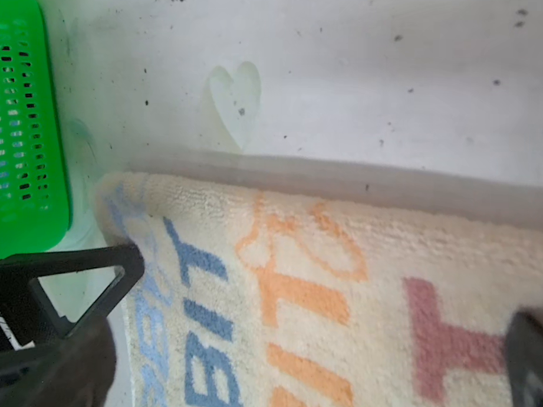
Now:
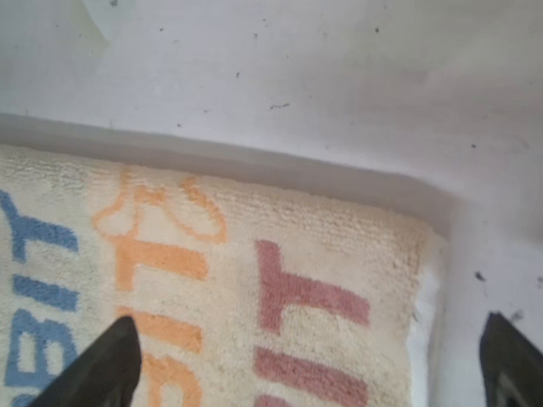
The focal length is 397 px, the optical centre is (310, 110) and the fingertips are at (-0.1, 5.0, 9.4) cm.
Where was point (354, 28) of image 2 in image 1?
[510, 130]
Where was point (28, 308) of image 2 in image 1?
[196, 332]
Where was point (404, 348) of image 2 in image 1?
out of view
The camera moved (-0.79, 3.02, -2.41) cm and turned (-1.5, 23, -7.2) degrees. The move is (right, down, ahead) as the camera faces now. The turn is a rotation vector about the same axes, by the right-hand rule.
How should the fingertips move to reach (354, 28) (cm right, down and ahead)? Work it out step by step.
In image 1: (510, 130)
Lens distortion: small
With the camera's turn undone = (510, 130) rotated by (1.5, -23, 7.2) degrees = (333, 131)
Disparity in y = 131 - 28 = 103 px
Pixels from centre = 131 - 110 = 21 px
Depth = (focal length × move down - pixels from centre × move ahead) / disparity = (397 × 3.02 - 21 × (-2.41)) / 103 = (1198.94 - (-50.61)) / 103 = 1249.55 / 103 = 12.1 cm
Right of the camera ≈ 1.3 cm
Down from the camera ≈ -2.3 cm
From the fingertips = (right, down, depth) - fingertips = (1.3, -2.3, 12.1) - (-0.1, 5.0, 9.4) = (1.4, -7.3, 2.7) cm
Is that point where the fingertips would close? no
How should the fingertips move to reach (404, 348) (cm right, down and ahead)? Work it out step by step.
In image 1: out of view, so can't triangulate
Estimated depth ≈ 12.2 cm
Right of the camera ≈ 2.9 cm
Down from the camera ≈ 6.8 cm
From the fingertips = (right, down, depth) - fingertips = (2.9, 6.8, 12.2) - (-0.1, 5.0, 9.4) = (3.0, 1.8, 2.8) cm
Is that point where the fingertips would close? no
